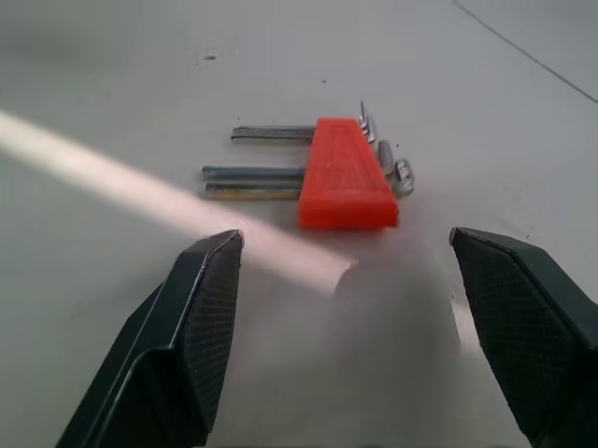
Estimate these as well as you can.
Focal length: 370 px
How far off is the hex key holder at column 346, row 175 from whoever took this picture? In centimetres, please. 10.8 cm.
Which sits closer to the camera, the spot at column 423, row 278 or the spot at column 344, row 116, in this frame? The spot at column 423, row 278.
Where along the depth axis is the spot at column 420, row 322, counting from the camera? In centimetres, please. 9.4 cm.
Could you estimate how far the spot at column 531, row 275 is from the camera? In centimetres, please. 6.7 cm.
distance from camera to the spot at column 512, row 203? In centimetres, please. 11.9 cm.
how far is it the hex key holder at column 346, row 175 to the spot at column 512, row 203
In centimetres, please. 5.7 cm.
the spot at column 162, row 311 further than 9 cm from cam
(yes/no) No.
